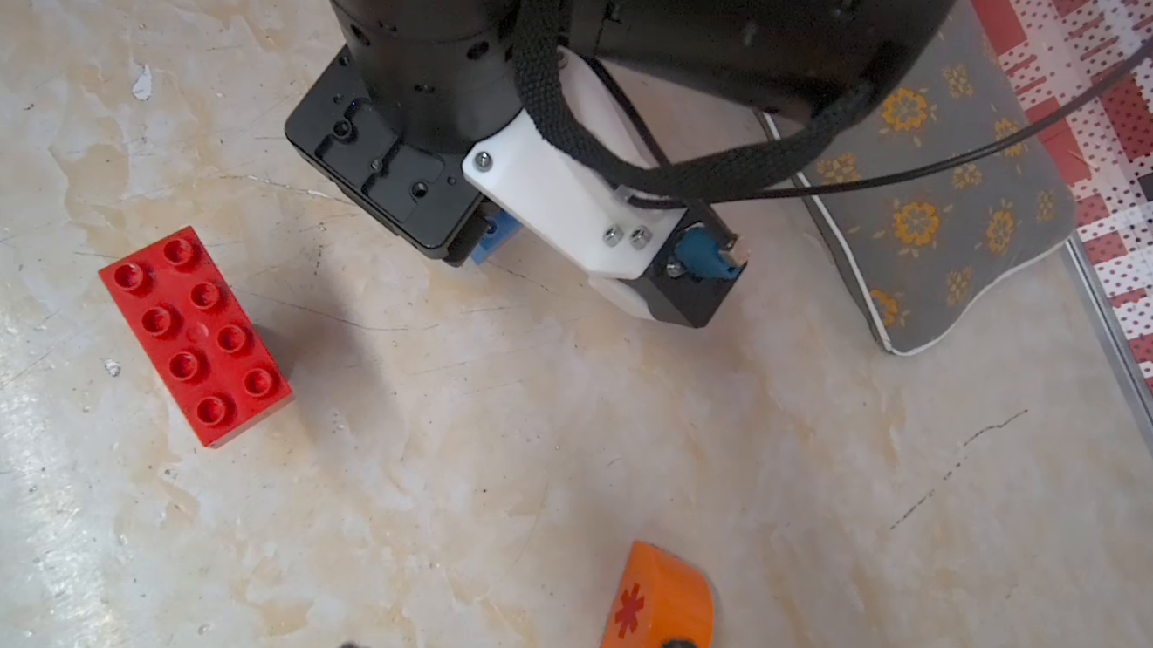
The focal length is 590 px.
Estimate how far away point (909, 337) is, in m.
0.351
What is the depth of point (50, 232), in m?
0.258
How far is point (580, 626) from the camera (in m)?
0.293
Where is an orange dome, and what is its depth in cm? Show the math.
Pixel: (648, 617)
Opposite edges: (612, 610), (710, 642)
Size in pixels = sqrt((710 - 612)**2 + (642 - 610)**2) = 103 px
Physical size ~ 4.6 cm
Distance = focal length * physical size / size in pixels = 590 * 4.6 / 103 = 26.3 cm
